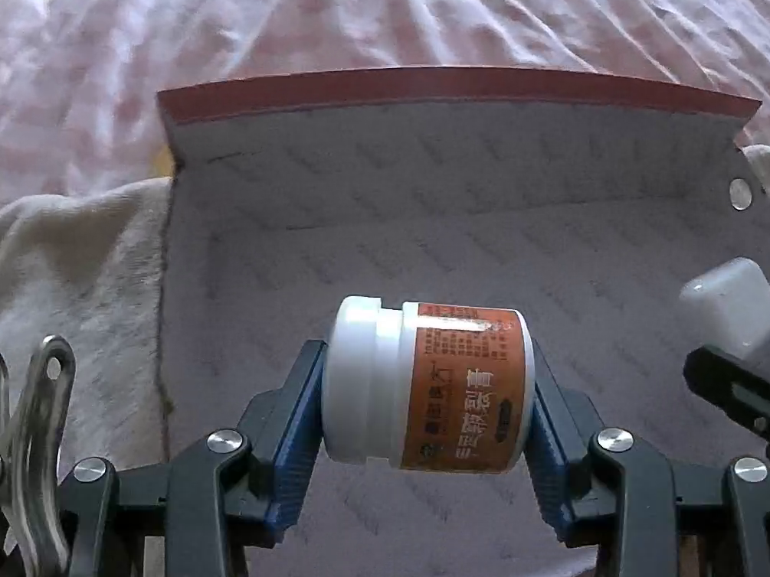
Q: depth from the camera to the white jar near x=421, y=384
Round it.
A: ~4 inches
